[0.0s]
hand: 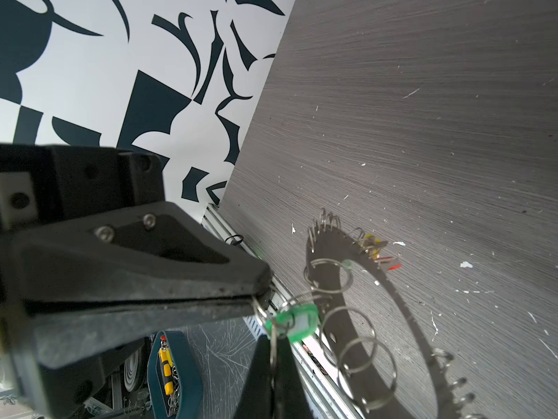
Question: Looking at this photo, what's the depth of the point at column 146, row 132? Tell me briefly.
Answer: Close to 23.7 inches.

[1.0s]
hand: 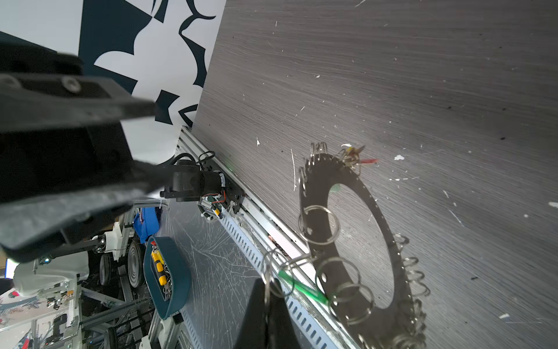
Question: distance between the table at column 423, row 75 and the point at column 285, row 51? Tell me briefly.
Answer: I'd say 10.2 inches.

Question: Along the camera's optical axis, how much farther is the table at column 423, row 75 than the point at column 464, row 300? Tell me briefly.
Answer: Something like 1.3 inches.

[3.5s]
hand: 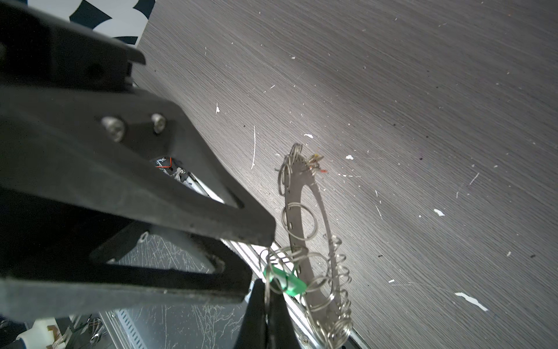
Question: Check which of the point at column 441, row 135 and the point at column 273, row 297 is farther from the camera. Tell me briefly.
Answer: The point at column 441, row 135, by depth.

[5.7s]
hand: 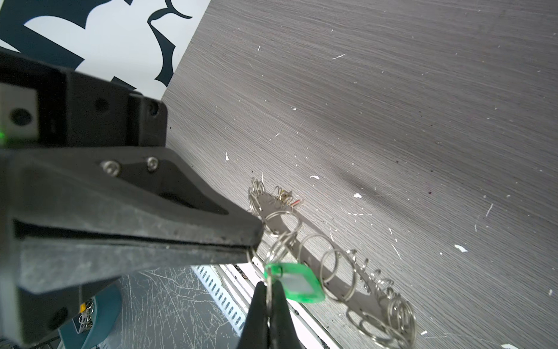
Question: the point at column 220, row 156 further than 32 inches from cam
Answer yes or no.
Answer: no

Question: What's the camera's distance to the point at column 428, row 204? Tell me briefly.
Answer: I'd say 11.5 inches.

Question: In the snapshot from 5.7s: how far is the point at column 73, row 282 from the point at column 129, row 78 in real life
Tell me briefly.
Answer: That's roughly 26.3 inches.

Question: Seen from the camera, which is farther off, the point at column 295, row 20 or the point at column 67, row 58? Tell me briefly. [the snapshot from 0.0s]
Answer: The point at column 295, row 20 is deeper.

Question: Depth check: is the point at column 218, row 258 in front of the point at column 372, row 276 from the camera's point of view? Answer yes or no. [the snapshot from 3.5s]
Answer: yes

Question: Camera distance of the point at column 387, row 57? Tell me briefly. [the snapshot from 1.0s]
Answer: I'd say 11.2 inches.

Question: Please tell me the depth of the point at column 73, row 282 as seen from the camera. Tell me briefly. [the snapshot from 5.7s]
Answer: About 2.7 inches from the camera.

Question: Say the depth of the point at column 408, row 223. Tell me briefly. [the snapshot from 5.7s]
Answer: Roughly 11.7 inches from the viewpoint.

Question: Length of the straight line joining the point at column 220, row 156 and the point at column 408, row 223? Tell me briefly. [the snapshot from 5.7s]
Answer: roughly 14.6 inches

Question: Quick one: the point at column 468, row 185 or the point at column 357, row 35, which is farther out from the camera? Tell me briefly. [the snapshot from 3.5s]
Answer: That's the point at column 357, row 35.

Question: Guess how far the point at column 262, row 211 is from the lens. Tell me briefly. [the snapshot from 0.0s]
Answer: Around 22.5 inches.

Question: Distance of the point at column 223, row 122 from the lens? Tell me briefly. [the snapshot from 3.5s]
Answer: Its depth is about 16.2 inches.

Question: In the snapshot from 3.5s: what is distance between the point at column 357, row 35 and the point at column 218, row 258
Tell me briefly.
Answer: Best guess: 14.4 inches.

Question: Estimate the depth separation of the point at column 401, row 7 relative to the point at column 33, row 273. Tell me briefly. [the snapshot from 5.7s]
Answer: 11.1 inches, approximately.

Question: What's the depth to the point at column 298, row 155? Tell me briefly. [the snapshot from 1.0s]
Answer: It's about 14.9 inches away.

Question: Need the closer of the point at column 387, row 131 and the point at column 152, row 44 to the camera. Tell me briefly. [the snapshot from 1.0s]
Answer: The closer one is the point at column 387, row 131.

